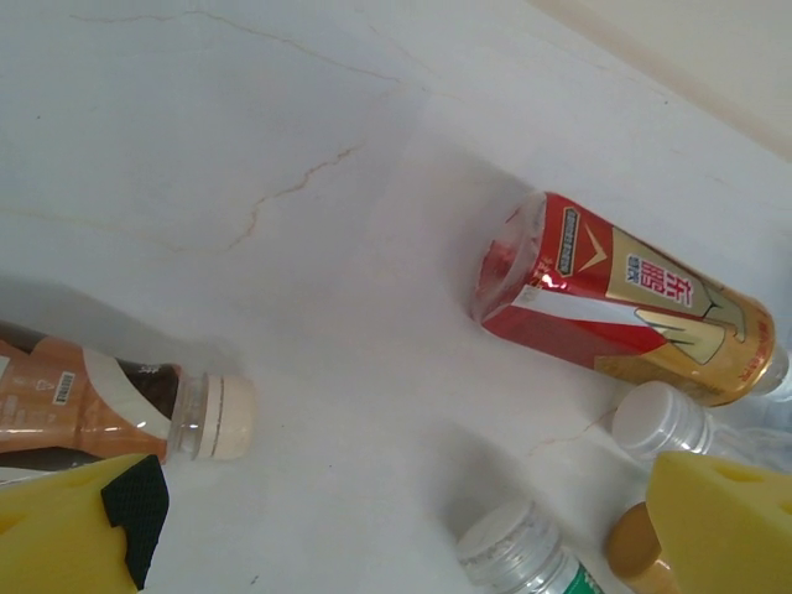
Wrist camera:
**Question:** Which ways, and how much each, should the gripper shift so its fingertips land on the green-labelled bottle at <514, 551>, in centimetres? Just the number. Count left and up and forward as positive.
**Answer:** [-4.2, -9.2, 5.3]

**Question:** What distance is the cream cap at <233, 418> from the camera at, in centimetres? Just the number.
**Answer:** 17.8

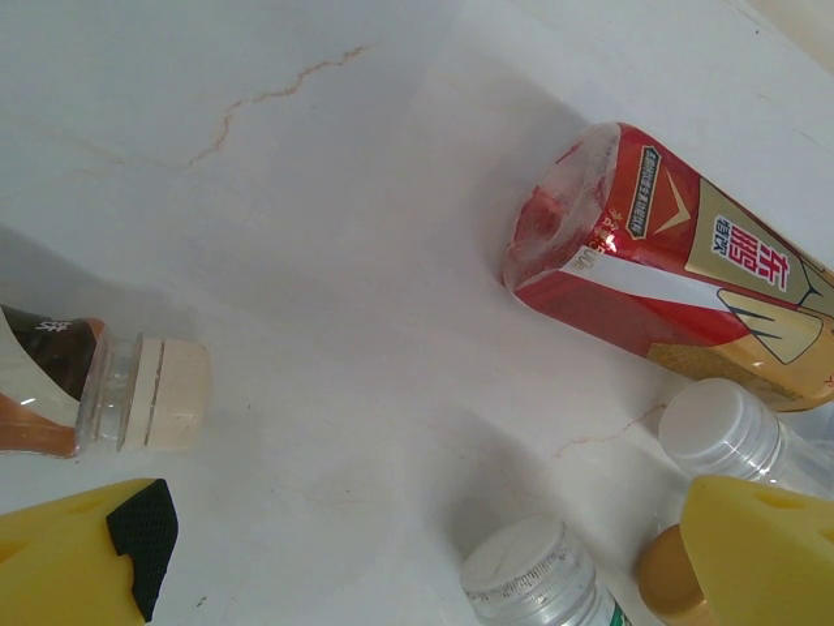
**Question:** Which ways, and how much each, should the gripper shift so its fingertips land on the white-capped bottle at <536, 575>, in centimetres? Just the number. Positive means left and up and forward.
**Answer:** [-3.3, -6.2, 3.2]

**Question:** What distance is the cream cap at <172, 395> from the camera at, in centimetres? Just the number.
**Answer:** 13.5

